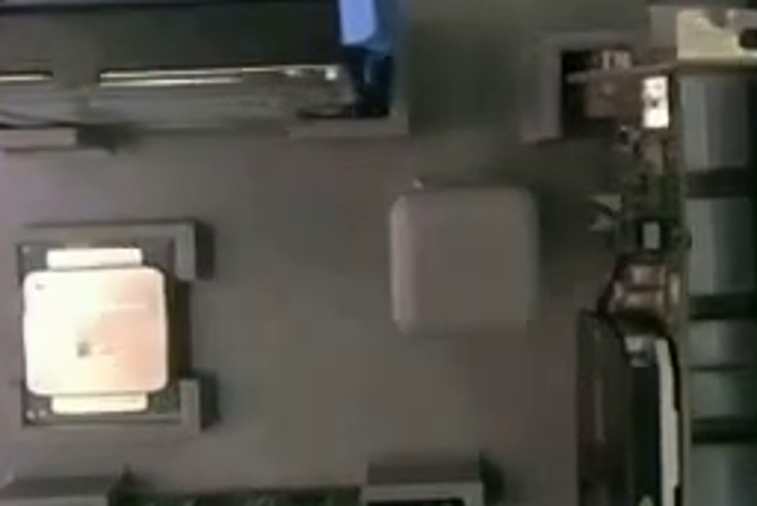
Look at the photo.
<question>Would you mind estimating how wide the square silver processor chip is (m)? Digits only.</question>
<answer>0.043</answer>
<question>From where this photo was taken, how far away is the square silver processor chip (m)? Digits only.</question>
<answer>0.350</answer>
